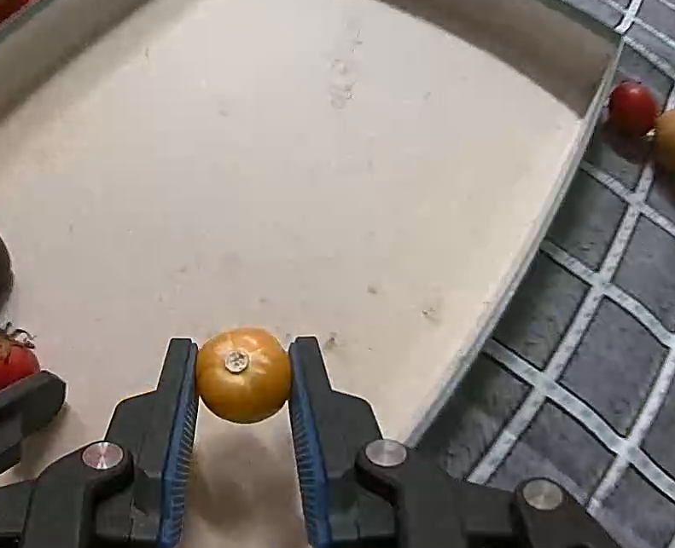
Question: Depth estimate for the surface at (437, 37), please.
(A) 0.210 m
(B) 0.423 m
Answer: (A)

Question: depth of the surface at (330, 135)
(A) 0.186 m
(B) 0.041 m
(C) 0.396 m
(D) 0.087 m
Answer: (A)

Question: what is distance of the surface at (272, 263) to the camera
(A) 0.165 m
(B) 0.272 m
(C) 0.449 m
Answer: (A)

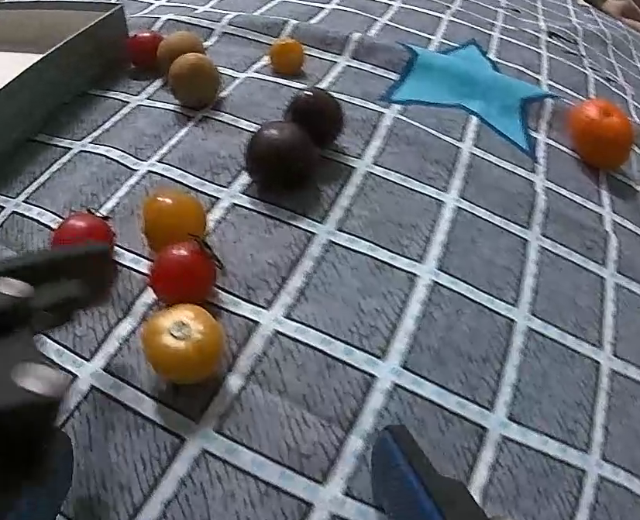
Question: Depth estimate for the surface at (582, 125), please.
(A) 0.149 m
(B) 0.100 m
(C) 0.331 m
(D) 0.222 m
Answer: (D)

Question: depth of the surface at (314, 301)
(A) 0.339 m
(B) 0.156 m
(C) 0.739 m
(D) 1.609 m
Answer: (B)

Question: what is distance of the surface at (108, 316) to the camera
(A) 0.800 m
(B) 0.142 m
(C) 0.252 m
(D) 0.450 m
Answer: (B)

